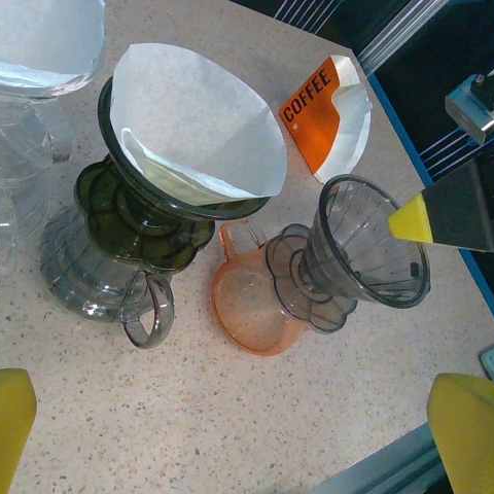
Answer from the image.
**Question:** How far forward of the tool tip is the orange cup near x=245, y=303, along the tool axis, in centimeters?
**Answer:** 26.4

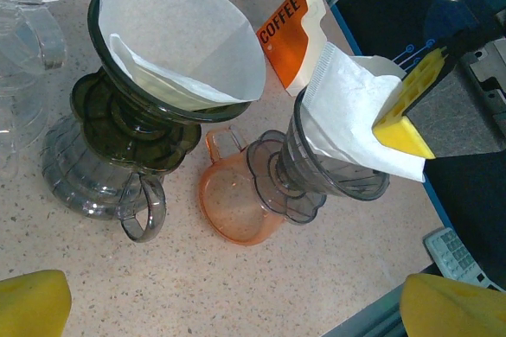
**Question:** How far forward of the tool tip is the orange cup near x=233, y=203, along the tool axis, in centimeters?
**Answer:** 25.7

